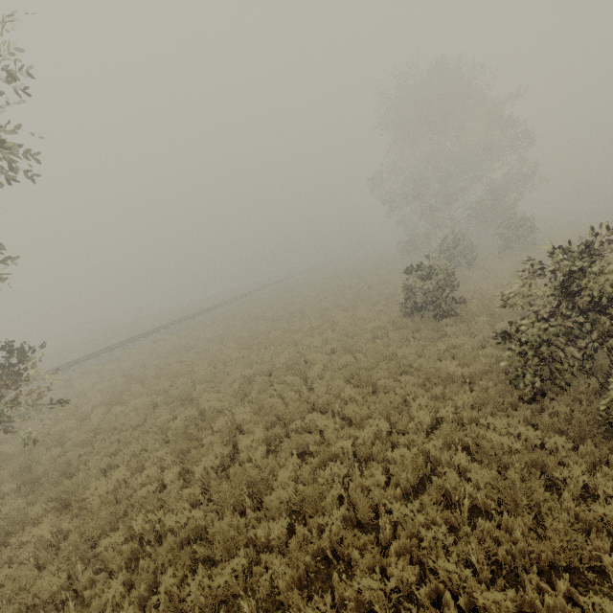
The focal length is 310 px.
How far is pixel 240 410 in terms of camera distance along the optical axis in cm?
962

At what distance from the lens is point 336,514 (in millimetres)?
5160

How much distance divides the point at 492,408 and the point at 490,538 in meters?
3.27

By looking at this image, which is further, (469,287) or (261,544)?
(469,287)

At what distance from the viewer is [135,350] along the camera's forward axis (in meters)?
23.6

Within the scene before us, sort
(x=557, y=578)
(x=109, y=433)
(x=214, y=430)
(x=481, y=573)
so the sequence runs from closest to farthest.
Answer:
(x=557, y=578) → (x=481, y=573) → (x=214, y=430) → (x=109, y=433)

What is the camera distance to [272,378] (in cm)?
1229

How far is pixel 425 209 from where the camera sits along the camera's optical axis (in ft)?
105

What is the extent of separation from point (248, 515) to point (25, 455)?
34.7 feet

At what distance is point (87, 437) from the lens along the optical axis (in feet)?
34.8

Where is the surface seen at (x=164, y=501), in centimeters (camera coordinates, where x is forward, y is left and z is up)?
(727, 338, -463)

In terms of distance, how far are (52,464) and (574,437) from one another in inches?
554

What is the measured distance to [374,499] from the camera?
5.52 meters

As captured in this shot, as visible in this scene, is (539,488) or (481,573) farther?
(539,488)

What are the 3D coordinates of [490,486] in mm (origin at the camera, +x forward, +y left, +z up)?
(5332, -3208, -3124)

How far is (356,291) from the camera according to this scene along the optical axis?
82.2 feet

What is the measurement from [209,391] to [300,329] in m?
7.28

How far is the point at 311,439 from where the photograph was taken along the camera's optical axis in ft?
25.1

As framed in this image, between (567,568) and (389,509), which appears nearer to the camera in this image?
(567,568)

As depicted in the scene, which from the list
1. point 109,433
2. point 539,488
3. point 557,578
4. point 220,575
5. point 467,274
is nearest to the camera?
point 557,578
